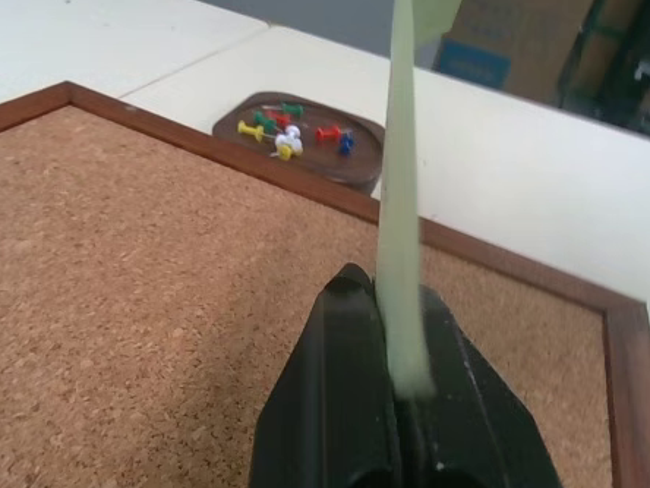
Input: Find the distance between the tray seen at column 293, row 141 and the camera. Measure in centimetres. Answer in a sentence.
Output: That's 28.6 centimetres.
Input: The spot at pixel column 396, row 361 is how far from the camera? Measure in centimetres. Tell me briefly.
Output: Looks like 7.0 centimetres.
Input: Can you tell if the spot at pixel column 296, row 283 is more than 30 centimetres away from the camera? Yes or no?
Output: No.
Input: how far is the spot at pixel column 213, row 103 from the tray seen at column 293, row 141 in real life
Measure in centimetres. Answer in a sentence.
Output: The distance is about 8.7 centimetres.
